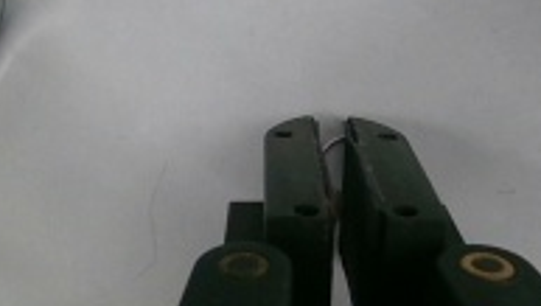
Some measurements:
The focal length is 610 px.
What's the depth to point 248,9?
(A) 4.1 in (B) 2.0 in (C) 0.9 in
(A)
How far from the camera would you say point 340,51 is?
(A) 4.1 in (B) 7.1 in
(A)
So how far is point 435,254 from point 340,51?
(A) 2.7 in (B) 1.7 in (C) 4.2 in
(B)
